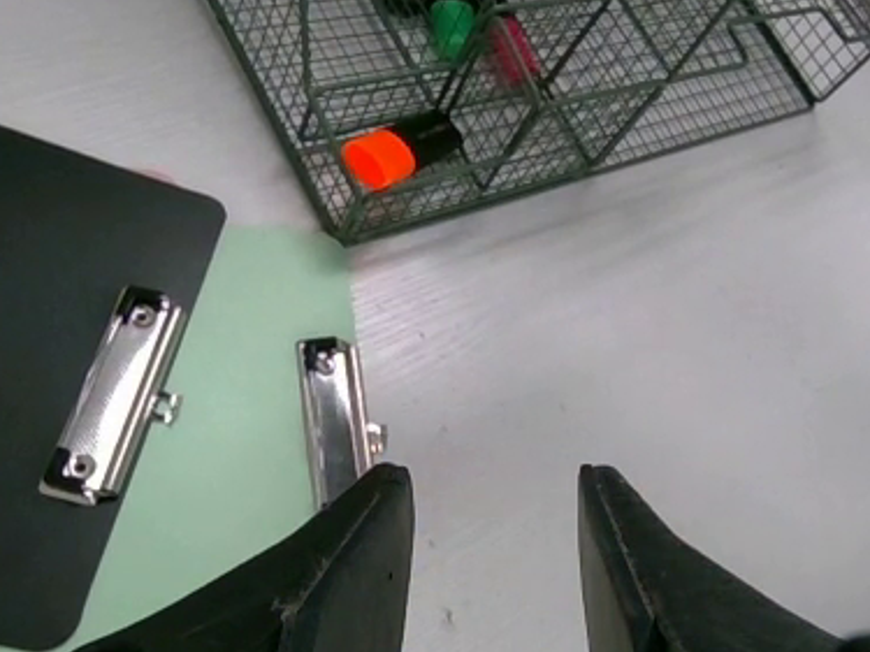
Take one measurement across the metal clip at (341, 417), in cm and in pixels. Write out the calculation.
Actual size ≈ 2.8 cm
Opposite edges: (305, 424), (364, 414)
Apparent size = √((364 − 305)² + (424 − 414)²) = 60 px
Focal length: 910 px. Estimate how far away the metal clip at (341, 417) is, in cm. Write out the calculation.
Distance from the camera = focal length × actual size / apparent size = 910 × 2.8 / 60 = 42.5 cm
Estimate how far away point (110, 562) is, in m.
0.362
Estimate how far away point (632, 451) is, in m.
0.486
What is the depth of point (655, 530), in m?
0.111
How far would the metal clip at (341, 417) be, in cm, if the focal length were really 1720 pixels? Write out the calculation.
Distance from the camera = focal length × actual size / apparent size = 1720 × 2.8 / 60 = 80.3 cm
